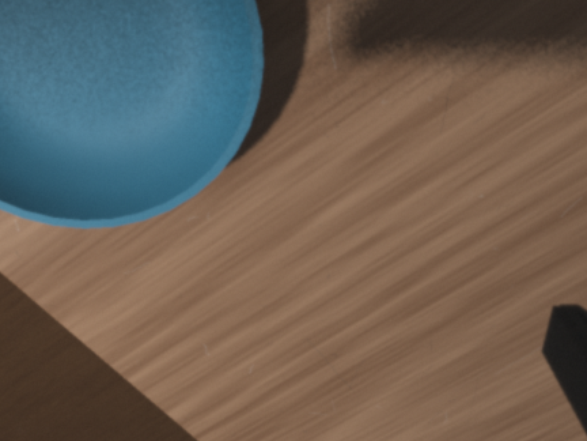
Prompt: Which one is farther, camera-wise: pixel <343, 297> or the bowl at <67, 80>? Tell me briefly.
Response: Of pixel <343, 297> and the bowl at <67, 80>, the more remote from the camera is pixel <343, 297>.

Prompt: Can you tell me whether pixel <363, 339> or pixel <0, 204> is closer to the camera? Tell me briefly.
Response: Of pixel <0, 204> and pixel <363, 339>, the one nearer the lens is pixel <0, 204>.

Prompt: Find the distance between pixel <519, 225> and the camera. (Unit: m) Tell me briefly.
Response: The camera is separated from pixel <519, 225> by 0.247 meters.

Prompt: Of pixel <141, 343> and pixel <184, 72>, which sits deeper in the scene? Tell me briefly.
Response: Of pixel <141, 343> and pixel <184, 72>, the more remote from the camera is pixel <141, 343>.

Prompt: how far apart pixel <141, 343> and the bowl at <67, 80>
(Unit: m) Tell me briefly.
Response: Going straight from pixel <141, 343> to the bowl at <67, 80> covers 0.110 meters.

